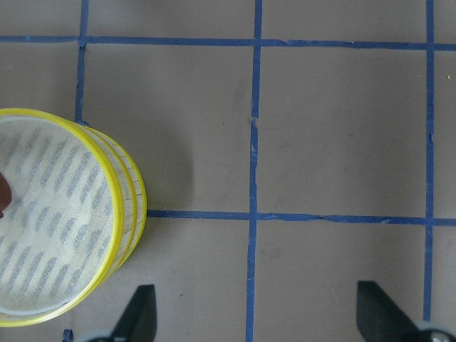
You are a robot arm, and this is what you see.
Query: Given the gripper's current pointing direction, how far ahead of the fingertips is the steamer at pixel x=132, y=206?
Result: 21.6 centimetres
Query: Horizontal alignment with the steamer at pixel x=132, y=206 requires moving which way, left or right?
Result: Left
